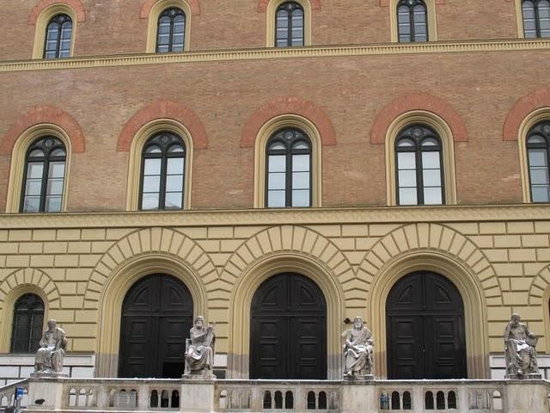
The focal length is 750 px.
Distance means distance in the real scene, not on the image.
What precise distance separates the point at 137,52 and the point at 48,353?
36.4 feet

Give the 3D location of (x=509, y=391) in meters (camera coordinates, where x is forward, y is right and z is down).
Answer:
(17.14, 5.38, 4.25)

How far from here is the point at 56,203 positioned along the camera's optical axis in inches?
960

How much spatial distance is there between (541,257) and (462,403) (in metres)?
6.42

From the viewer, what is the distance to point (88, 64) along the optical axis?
25312mm

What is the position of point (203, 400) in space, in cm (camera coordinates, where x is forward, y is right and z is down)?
(1769, -170, 459)

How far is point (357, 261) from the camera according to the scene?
22328 millimetres

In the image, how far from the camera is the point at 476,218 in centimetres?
2225

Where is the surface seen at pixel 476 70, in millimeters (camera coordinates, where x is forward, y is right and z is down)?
(23656, 6390, -4292)

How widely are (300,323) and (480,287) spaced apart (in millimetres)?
5462

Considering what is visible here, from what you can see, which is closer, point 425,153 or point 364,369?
point 364,369

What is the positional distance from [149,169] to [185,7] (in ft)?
19.5

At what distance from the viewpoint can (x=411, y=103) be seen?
23.5 metres

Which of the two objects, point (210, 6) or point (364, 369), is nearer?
point (364, 369)

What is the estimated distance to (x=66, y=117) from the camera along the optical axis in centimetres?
2488

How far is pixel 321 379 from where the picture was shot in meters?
22.2

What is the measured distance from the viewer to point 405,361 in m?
22.1

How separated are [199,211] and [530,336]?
10435mm

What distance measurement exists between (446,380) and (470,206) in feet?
21.4

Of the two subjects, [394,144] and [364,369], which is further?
[394,144]

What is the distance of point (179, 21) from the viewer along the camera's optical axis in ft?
85.2
